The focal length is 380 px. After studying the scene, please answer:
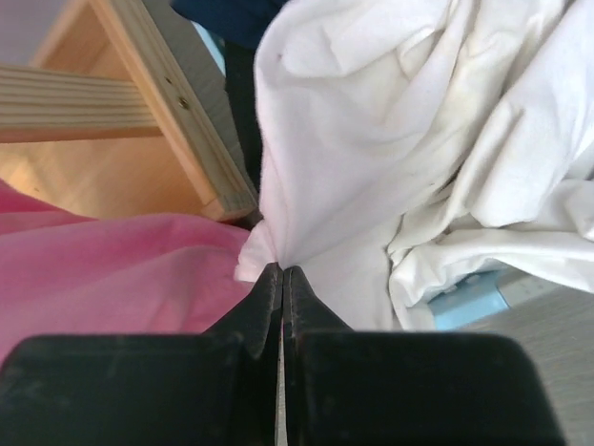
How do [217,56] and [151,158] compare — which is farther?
[151,158]

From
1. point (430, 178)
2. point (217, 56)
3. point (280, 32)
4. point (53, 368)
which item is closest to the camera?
point (53, 368)

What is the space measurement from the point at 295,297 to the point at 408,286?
11.9cm

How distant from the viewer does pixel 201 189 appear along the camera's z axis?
0.967 feet

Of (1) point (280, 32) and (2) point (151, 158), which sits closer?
(1) point (280, 32)

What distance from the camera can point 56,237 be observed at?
19.8 cm

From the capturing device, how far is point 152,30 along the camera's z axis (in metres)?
0.333

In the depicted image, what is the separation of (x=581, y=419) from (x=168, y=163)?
39.7 centimetres

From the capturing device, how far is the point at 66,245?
0.651 feet

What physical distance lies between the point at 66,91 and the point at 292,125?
175 mm

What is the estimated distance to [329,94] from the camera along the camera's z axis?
183 mm

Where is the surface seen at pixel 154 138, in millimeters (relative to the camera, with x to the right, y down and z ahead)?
(-142, -84, 371)

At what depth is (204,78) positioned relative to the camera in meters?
0.338

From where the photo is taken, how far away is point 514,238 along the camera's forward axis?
179 millimetres

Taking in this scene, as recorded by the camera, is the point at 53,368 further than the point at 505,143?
No

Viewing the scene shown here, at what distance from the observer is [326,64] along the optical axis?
0.183m

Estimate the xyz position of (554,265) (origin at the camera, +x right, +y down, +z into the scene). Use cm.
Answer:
(11.8, 2.0, 17.2)

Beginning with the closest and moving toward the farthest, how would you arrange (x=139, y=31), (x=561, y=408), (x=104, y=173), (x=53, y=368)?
(x=53, y=368)
(x=561, y=408)
(x=139, y=31)
(x=104, y=173)

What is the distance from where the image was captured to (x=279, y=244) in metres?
0.146

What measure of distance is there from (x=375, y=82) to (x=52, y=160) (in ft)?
1.341

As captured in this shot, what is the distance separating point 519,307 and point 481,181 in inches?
5.19

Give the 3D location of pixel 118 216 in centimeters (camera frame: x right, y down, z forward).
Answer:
(-19.7, -0.7, 40.9)

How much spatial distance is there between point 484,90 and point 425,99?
3.2 centimetres
